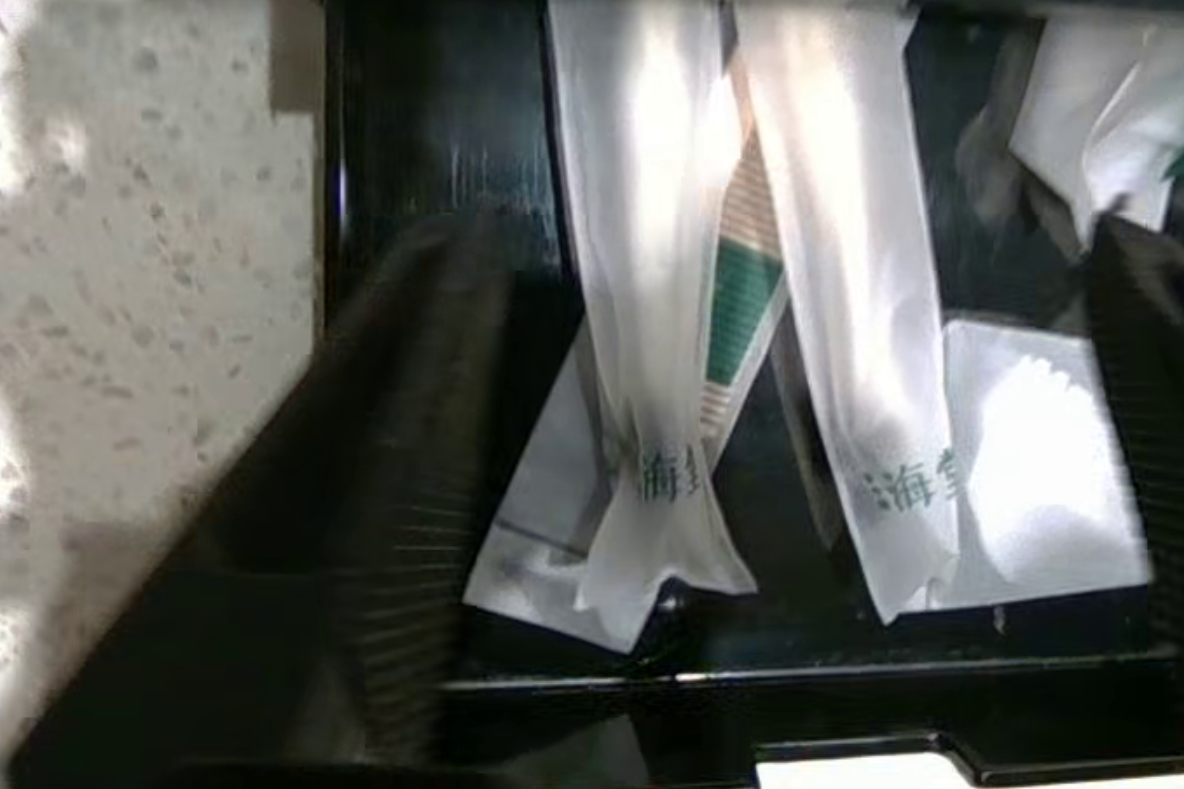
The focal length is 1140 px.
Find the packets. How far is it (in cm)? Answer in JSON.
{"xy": [842, 355], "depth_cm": 22.4}
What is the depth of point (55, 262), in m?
0.228
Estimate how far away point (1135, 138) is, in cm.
21.9
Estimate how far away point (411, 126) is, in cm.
22.9
